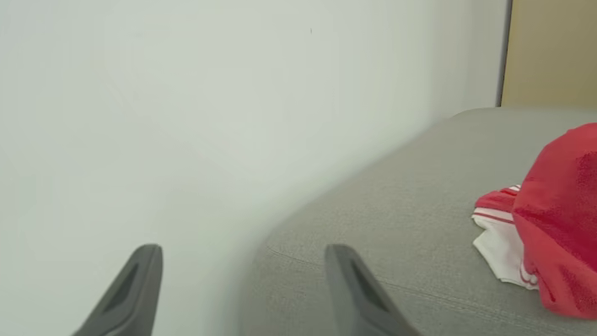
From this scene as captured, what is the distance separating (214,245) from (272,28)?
333 mm

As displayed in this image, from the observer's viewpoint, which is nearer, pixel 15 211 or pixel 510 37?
pixel 15 211

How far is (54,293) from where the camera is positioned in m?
0.40

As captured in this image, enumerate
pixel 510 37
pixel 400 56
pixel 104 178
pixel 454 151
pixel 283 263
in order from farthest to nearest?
pixel 510 37, pixel 400 56, pixel 454 151, pixel 283 263, pixel 104 178

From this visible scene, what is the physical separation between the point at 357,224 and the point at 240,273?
9.01 inches

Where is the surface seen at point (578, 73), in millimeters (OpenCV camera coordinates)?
(954, -322, 1529)

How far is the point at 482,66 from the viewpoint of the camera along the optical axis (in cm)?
154.6

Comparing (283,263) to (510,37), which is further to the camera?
(510,37)

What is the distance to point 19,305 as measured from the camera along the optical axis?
0.37 meters

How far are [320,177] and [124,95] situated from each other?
442 mm

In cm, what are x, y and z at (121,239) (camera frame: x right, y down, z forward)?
(-20.9, 8.4, 46.1)

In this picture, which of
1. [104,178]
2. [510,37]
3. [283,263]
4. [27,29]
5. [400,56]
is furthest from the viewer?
[510,37]

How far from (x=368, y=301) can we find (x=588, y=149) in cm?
36.9

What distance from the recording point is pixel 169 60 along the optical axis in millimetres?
485

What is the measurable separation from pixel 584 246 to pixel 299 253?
0.29m

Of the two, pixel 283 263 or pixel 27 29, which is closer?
pixel 27 29

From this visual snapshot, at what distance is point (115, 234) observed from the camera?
0.46 meters

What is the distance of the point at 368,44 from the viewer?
0.87m

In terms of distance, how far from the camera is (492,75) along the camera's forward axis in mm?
1654

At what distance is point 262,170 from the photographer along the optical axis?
659mm

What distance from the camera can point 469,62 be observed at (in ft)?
4.68

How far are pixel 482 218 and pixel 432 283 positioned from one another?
0.12 meters

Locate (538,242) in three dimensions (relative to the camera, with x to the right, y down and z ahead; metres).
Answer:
(0.209, 0.066, 0.381)
